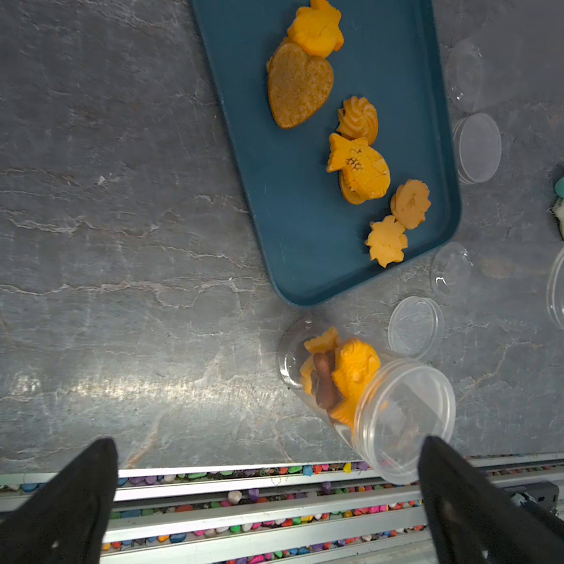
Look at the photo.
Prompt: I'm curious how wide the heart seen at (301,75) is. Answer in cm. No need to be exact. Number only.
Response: 4

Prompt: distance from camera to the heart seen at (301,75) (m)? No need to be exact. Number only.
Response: 0.23

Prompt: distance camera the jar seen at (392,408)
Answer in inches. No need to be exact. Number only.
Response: 7

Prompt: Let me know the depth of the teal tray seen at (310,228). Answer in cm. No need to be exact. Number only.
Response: 27

